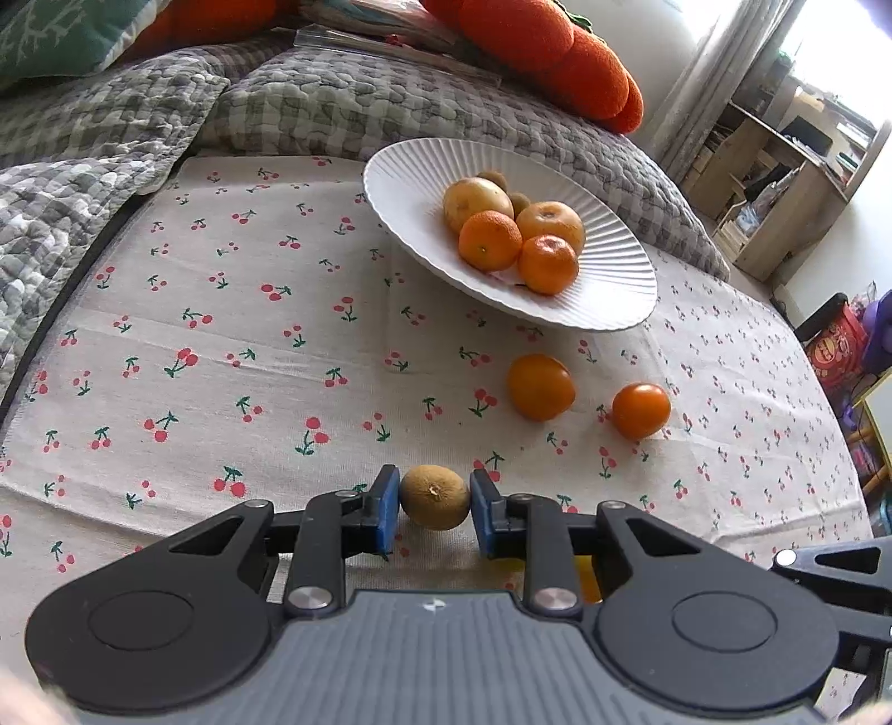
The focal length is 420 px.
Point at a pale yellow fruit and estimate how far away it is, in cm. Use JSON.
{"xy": [435, 497], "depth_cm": 13.2}
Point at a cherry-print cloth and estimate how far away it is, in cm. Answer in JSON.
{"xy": [252, 343], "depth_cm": 19.2}
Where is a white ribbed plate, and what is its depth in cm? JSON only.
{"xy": [407, 177], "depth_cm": 26.2}
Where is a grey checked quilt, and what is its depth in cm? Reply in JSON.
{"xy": [342, 104], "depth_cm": 28.2}
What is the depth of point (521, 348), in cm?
24.1
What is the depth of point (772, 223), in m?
1.348
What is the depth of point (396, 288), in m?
0.240
